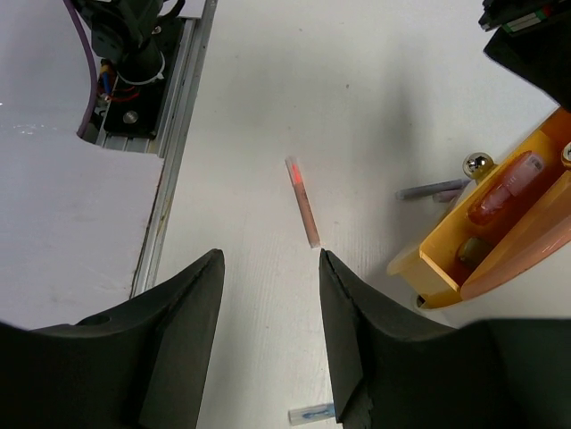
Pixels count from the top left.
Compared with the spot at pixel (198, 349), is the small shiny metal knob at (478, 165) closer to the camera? no
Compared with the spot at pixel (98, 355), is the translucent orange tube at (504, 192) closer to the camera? no
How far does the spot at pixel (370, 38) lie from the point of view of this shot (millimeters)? approximately 511 millimeters
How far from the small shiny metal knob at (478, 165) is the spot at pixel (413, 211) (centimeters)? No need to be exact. approximately 14 centimeters
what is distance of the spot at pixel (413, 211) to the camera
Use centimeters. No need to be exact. approximately 42 centimeters
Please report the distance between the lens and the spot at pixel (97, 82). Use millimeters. approximately 474 millimeters
